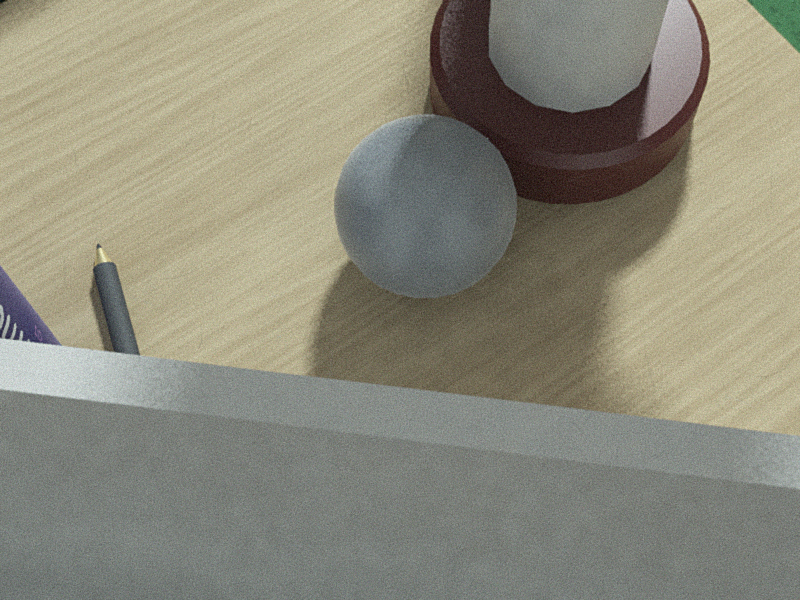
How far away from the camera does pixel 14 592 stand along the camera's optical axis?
413 millimetres

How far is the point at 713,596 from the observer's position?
288 millimetres

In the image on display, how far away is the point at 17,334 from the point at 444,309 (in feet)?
0.518

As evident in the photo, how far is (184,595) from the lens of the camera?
403 millimetres

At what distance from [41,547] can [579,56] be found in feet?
0.788

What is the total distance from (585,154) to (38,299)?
21.6 centimetres

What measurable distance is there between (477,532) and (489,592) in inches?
2.68

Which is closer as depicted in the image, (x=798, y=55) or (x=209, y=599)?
(x=209, y=599)

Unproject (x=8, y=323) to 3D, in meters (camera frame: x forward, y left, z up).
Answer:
(0.374, 0.123, -0.007)

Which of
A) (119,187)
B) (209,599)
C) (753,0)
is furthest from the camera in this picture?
(753,0)

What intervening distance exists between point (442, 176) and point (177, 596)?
169mm

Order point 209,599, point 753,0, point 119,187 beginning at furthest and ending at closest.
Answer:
point 753,0, point 119,187, point 209,599

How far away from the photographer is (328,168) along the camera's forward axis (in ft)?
1.581

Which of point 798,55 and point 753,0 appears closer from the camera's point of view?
point 798,55

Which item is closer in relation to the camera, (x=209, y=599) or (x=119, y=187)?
(x=209, y=599)

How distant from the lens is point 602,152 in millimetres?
441

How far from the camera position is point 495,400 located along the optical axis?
0.683 ft

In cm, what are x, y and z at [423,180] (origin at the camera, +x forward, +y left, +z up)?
(40.3, -0.8, 4.0)

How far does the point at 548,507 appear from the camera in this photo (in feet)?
0.766

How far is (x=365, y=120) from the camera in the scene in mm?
491

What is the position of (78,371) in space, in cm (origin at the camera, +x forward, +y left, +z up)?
(21.2, 5.7, -1.3)

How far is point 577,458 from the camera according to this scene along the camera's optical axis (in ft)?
0.668

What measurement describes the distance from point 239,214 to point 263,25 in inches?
3.61
